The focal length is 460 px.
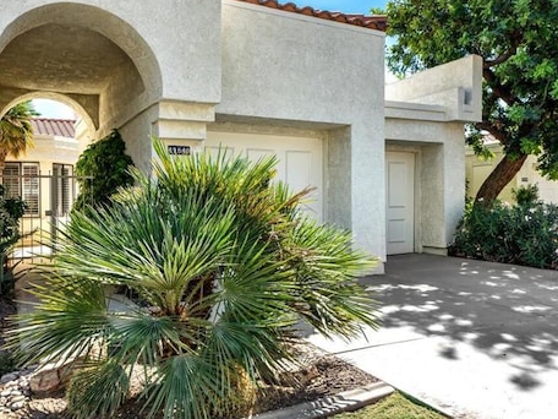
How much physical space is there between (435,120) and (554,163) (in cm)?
377

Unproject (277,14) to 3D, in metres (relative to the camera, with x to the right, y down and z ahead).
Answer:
(-0.04, -4.00, 9.21)

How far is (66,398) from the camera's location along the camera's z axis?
4.04 m

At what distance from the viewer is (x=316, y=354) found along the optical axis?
551 cm

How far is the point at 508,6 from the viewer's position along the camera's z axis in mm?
12657

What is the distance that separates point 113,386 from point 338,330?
7.15ft

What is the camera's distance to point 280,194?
491 centimetres

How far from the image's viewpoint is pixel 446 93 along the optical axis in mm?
13482

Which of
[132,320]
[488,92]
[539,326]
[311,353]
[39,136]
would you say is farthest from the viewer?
[39,136]

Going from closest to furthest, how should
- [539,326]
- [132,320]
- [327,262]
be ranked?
[132,320]
[327,262]
[539,326]

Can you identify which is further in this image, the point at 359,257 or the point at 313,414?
the point at 359,257

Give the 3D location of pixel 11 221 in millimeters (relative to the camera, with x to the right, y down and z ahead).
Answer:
(-3589, 155, 5967)

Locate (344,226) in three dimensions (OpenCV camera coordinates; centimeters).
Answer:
(149, 37, 1060)

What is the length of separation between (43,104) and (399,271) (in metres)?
20.4

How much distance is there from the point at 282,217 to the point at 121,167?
542cm

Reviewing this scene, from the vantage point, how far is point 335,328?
464 cm

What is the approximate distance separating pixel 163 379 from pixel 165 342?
483mm

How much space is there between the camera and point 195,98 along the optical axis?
754 centimetres

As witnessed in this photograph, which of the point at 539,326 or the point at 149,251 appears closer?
the point at 149,251

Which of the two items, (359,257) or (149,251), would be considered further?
(359,257)

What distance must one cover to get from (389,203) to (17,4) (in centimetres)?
1066

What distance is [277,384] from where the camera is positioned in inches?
180

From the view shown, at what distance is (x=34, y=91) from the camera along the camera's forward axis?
38.0 feet
